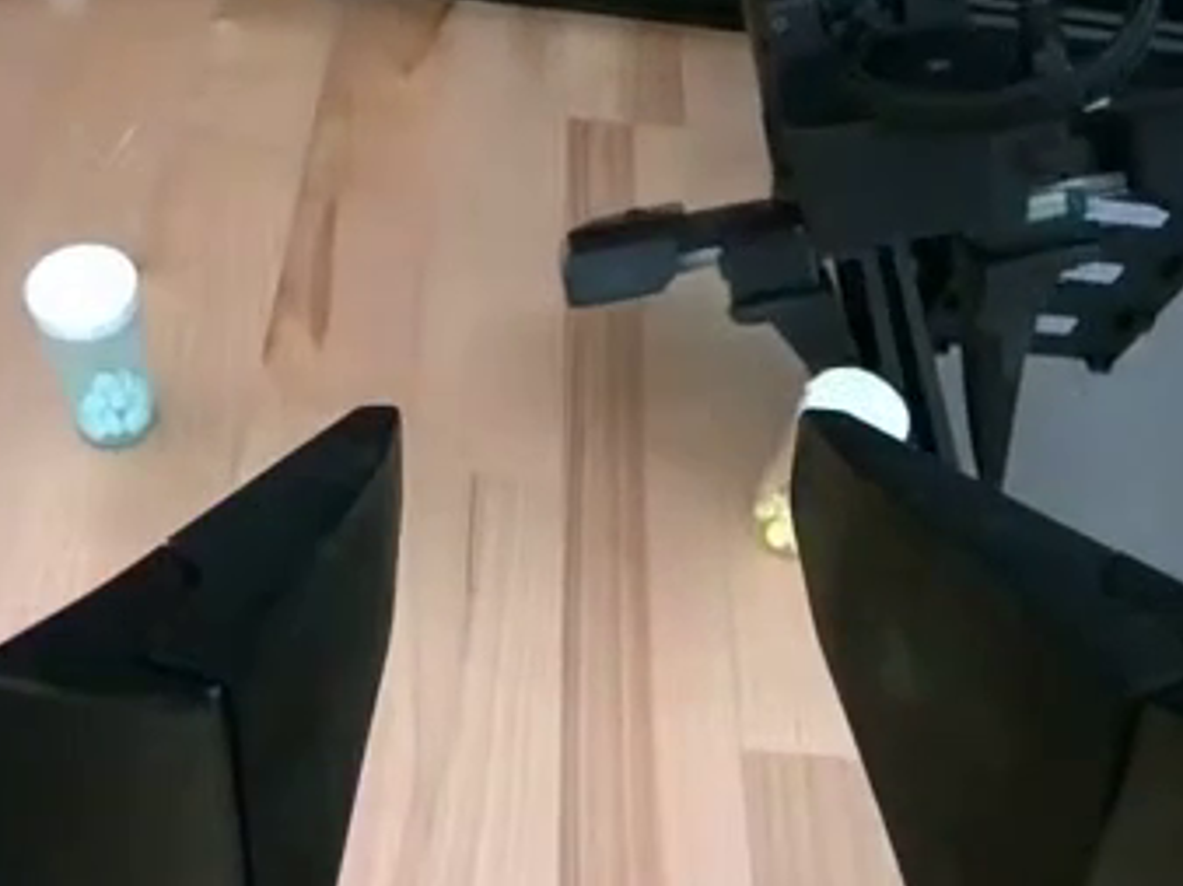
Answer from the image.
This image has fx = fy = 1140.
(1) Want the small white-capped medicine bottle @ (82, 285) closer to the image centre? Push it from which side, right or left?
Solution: Left.
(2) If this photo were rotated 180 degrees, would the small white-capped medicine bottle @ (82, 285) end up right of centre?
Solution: Yes.
